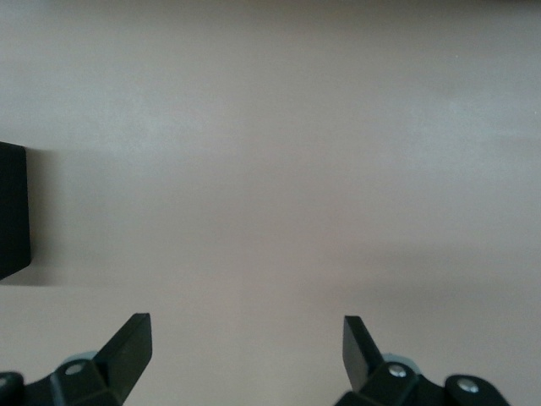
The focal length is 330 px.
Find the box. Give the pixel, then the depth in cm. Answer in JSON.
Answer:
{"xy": [13, 212], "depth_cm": 54.3}

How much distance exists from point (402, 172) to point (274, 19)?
34.5 centimetres

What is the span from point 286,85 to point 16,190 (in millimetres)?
496

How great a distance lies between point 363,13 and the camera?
0.552 m

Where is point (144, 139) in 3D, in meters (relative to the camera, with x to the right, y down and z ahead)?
(-0.227, -0.113, 0.575)

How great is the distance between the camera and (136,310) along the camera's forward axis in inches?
23.80

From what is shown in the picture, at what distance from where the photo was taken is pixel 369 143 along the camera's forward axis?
22.54 inches

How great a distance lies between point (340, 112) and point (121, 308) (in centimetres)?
53.3

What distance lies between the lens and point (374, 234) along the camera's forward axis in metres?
0.588

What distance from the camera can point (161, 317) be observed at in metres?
0.605

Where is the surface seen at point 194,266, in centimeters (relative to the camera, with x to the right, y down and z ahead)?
(-14.2, 11.2, 59.6)

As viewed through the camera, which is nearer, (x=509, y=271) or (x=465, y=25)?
(x=465, y=25)

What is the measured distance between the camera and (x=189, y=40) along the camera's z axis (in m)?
0.558

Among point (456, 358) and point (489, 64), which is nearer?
point (489, 64)

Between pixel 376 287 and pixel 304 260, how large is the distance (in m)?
0.141

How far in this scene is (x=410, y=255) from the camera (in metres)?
0.591

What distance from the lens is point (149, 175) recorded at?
0.581 meters
